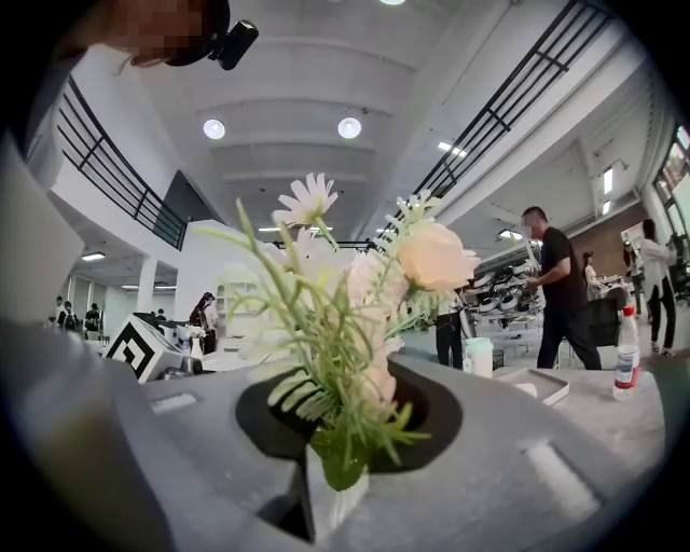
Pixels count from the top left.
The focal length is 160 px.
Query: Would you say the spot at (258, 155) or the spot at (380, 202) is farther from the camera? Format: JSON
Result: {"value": "spot at (380, 202)"}
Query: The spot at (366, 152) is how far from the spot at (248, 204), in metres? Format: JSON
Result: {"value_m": 5.42}
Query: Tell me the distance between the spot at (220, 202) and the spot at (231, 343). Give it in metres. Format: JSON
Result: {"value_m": 5.54}
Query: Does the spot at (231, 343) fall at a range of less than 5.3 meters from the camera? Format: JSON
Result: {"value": true}
